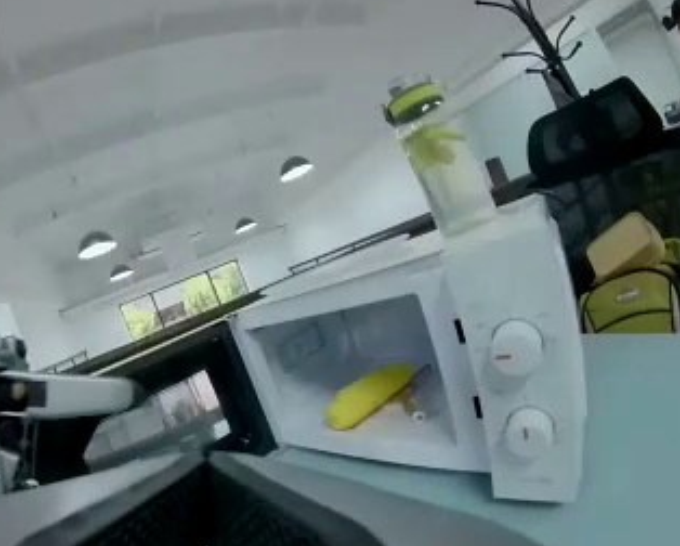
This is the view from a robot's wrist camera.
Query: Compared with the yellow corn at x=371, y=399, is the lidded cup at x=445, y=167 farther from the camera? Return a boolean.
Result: False
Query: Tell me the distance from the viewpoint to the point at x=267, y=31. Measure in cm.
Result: ~321.0 centimeters
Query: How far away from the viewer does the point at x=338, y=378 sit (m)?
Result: ~0.621 meters
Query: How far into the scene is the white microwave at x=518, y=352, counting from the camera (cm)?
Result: ~23.0 centimeters
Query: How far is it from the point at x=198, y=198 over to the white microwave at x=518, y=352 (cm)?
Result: ~641.7 centimeters
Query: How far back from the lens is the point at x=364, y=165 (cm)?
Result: ~553.8 centimeters
